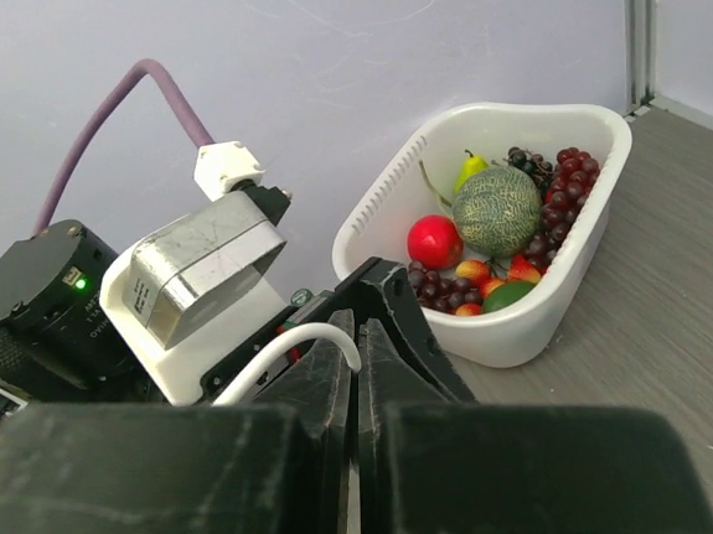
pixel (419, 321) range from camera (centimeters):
21.3
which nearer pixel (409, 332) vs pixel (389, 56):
pixel (409, 332)
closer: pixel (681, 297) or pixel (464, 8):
pixel (681, 297)
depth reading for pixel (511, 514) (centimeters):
3.0
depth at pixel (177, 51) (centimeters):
54.0
